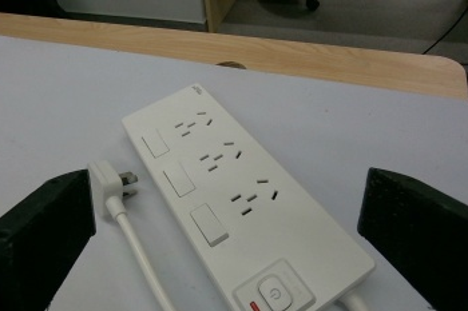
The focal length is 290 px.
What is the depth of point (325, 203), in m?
0.220
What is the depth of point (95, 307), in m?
0.196
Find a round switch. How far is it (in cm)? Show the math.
Location: (272, 292)
Opposite edges: (265, 300), (285, 287)
Apparent size = √((285 - 265)² + (300 - 287)²) = 24 px
Real size ≈ 1.4 cm
Distance from the camera = focal length · real size / apparent size = 290 · 1.4 / 24 = 16.9 cm
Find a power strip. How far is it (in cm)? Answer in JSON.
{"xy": [238, 194], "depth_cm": 20.7}
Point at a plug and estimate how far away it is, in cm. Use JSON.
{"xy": [107, 187], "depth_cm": 21.3}
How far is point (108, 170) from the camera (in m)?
0.224
